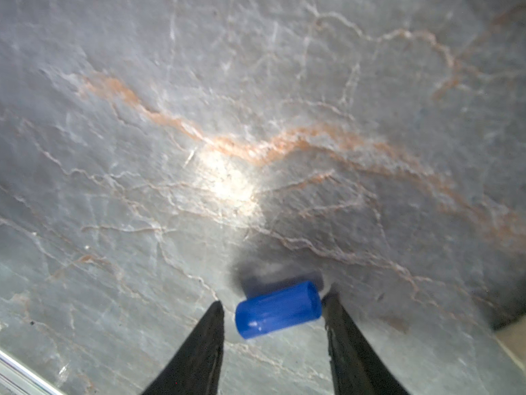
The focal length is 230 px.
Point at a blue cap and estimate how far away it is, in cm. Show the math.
Location: (282, 309)
Endpoints: (235, 322), (319, 297)
Size in pixels = √((319 - 235)² + (322 - 297)²) = 88 px
True size ≈ 3.7 cm
Depth = focal length × true size / size in pixels = 230 × 3.7 / 88 = 9.7 cm
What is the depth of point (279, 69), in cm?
6.8
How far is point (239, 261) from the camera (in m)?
0.10
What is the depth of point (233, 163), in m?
0.08
